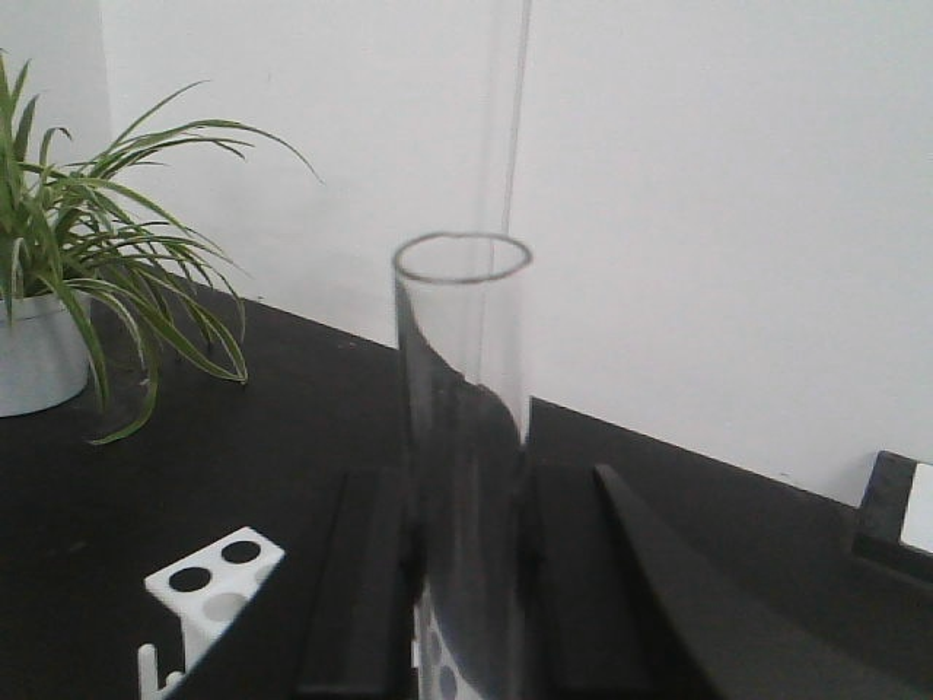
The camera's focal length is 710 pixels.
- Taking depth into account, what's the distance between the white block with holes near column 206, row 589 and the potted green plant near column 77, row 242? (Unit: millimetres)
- 458 mm
